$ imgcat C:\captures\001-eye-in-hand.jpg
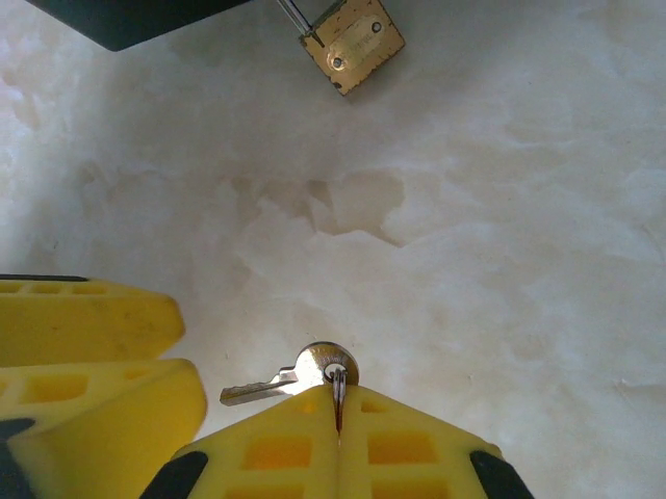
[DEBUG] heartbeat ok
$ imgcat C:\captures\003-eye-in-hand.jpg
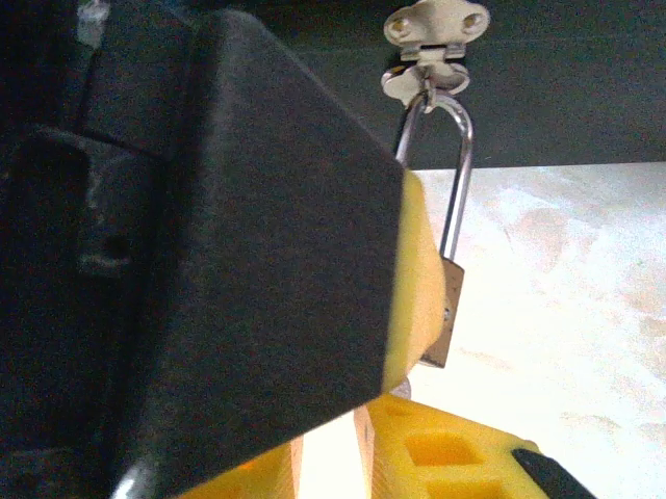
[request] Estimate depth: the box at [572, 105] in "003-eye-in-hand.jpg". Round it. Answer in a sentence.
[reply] The range from the camera to the box at [572, 105] in "003-eye-in-hand.jpg" is 0.12 m.
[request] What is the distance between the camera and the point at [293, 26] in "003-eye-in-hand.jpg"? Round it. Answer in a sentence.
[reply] The distance from the camera to the point at [293, 26] in "003-eye-in-hand.jpg" is 0.10 m.
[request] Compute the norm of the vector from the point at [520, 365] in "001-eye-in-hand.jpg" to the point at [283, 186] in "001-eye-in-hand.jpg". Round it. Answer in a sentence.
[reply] From the point at [520, 365] in "001-eye-in-hand.jpg" to the point at [283, 186] in "001-eye-in-hand.jpg" it is 0.11 m.
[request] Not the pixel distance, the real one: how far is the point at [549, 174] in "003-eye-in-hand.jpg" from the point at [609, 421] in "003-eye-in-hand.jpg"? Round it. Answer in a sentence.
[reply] The segment joining the point at [549, 174] in "003-eye-in-hand.jpg" and the point at [609, 421] in "003-eye-in-hand.jpg" has a length of 0.09 m.
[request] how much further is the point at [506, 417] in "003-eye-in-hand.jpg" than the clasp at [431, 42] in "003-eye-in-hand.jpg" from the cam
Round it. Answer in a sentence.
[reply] Seen from the camera, the point at [506, 417] in "003-eye-in-hand.jpg" lies further off than the clasp at [431, 42] in "003-eye-in-hand.jpg" by about 0.04 m.
